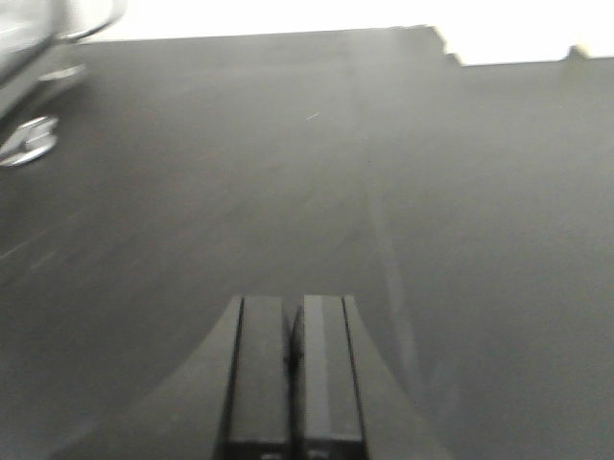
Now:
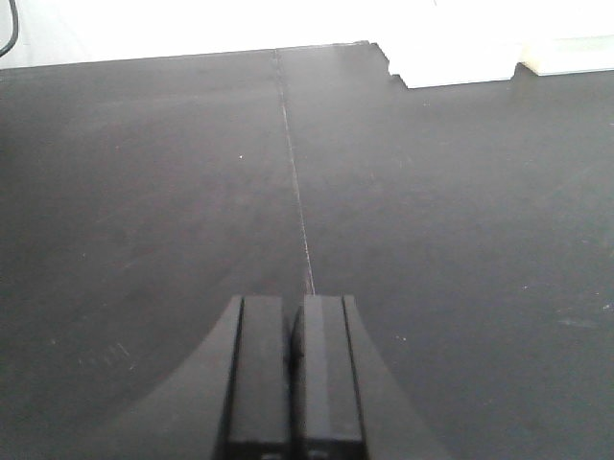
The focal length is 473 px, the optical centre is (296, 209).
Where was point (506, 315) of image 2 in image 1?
[537, 241]
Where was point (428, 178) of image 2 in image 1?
[478, 140]
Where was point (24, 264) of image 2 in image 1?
[145, 188]
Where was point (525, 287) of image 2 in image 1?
[555, 223]
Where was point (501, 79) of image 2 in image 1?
[552, 60]
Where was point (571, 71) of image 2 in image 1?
out of view
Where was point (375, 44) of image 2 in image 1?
[432, 27]
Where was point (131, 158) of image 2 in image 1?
[220, 116]
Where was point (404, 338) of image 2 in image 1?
[450, 252]
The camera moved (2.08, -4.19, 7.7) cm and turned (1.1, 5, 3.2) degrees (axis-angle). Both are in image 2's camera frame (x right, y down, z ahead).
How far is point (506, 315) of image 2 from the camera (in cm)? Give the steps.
Same point in image 1: (537, 241)
Lens distortion: small
Without the rotation = (537, 241) rotated by (-1.1, -5, -3.2) degrees = (489, 237)
Disparity in y = 237 − 315 = -78 px
Pixels from centre = 237 − 209 = 28 px
Depth = (focal length × move down − pixels from centre × move ahead) ÷ disparity = (473 × (-4.19) − 28 × 7.7) ÷ (-78) = (-1981.87 − 215.6) ÷ (-78) = -2197.47 ÷ (-78) = 28.2 cm
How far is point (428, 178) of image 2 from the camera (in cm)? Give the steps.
Same point in image 1: (478, 140)
Lens distortion: small
Without the rotation = (478, 140) rotated by (-1.1, -5, -3.2) degrees = (428, 142)
Disparity in y = 142 − 178 = -36 px
Pixels from centre = 142 − 209 = -67 px
Depth = (focal length × move down − pixels from centre × move ahead) ÷ disparity = (473 × (-4.19) − (-67) × 7.7) ÷ (-36) = (-1981.87 − (-515.9)) ÷ (-36) = -1465.97 ÷ (-36) = 40.7 cm
